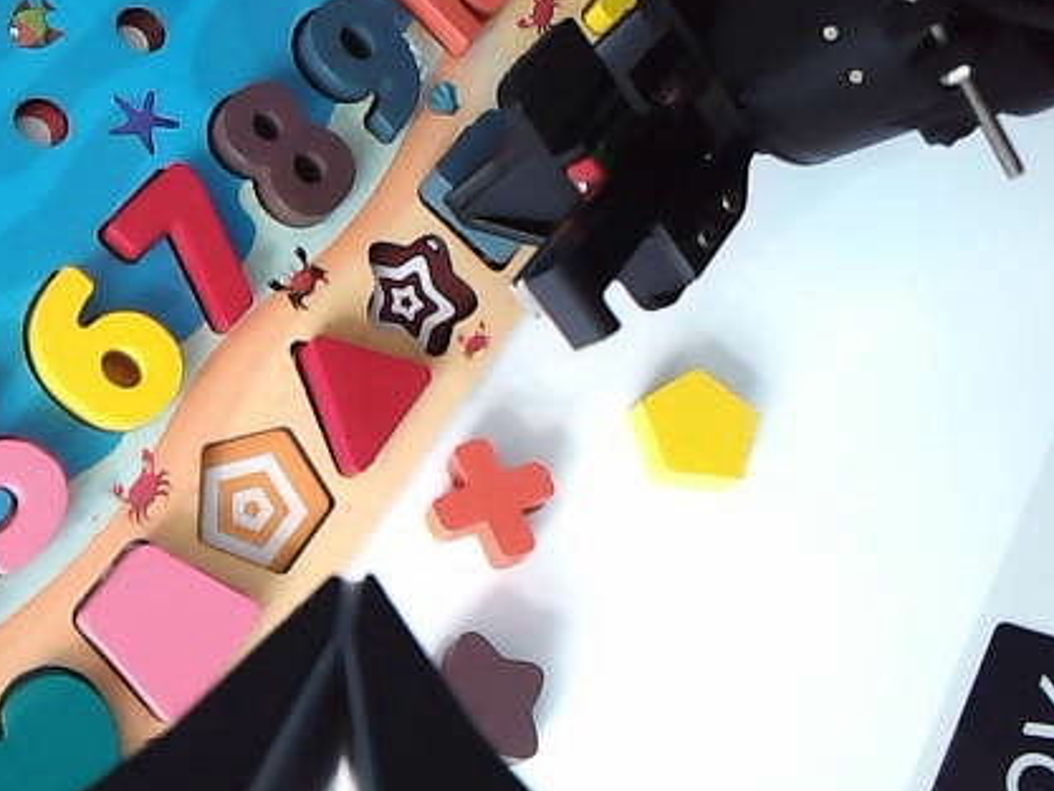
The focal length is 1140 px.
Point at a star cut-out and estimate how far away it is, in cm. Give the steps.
Position in the image: (496, 686)
Edges: (465, 635), (538, 739)
Apparent size = √((538 − 465)² + (739 − 635)²) = 127 px
Real size ≈ 3.7 cm
Depth = focal length × real size / apparent size = 1140 × 3.7 / 127 = 33.2 cm
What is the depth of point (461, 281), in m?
0.387
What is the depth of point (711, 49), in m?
0.240
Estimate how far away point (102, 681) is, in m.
0.305
